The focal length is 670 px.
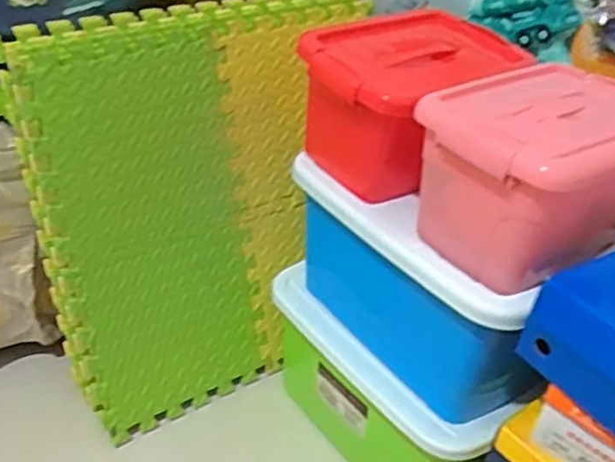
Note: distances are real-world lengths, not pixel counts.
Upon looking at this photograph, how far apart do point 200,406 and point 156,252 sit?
283mm

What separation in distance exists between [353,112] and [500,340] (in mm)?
304

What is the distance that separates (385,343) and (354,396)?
0.144m

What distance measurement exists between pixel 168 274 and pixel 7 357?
362 mm

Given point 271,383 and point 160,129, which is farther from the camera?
point 271,383

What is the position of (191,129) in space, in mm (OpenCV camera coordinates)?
(-172, -149, 985)

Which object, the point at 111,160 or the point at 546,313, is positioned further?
the point at 111,160

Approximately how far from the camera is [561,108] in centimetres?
72.5

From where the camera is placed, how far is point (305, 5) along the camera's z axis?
3.525 feet

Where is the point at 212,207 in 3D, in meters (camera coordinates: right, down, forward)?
(-0.149, -0.037, 1.050)

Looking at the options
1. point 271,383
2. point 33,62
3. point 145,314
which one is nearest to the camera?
point 33,62

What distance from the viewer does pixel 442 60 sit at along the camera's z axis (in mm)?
864

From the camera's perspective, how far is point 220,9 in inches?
39.91

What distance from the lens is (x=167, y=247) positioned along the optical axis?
3.347 ft

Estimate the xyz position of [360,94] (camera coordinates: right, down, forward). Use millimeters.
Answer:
(59, -152, 751)

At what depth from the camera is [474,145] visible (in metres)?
0.668

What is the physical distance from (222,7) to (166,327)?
50.4 cm

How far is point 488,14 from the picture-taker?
1.215 meters

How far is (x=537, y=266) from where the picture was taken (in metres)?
0.749

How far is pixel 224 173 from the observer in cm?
103.8

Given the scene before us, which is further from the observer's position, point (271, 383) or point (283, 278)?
point (271, 383)

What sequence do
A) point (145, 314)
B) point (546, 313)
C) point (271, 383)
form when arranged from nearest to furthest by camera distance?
point (546, 313) < point (145, 314) < point (271, 383)

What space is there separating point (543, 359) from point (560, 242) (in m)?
0.132
